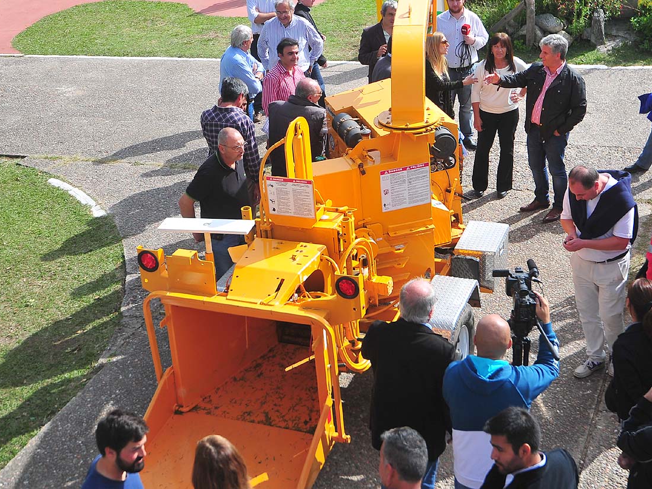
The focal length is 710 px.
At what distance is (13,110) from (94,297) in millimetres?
6845

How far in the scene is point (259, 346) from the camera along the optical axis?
5.59 meters

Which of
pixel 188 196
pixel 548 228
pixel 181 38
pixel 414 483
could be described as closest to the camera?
pixel 414 483

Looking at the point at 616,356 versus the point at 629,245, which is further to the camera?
the point at 629,245

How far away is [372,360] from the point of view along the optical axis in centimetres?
422

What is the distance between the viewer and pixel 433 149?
5563mm

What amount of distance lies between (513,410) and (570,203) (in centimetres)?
268

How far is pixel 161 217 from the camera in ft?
28.6

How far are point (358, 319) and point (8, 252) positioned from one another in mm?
5270

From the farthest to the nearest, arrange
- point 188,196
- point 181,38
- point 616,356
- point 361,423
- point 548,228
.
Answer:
point 181,38 > point 548,228 > point 188,196 > point 361,423 > point 616,356

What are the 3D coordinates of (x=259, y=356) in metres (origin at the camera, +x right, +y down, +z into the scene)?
(-0.53, 0.88, 5.55)

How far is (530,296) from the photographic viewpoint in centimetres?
434

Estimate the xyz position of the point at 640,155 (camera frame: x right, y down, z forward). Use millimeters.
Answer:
(3840, -1083, 8705)

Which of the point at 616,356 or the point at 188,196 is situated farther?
the point at 188,196

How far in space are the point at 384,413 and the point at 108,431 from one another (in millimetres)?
1567

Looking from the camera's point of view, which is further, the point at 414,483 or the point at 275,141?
the point at 275,141

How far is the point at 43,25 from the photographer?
56.9 ft

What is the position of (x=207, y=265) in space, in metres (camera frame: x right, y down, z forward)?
(-0.74, 0.13, 4.42)

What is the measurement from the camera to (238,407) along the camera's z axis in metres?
4.99

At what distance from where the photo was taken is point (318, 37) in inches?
403

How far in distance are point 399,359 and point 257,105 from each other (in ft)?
24.6

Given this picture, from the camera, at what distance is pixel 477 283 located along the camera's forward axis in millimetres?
5508

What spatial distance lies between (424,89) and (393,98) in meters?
0.23
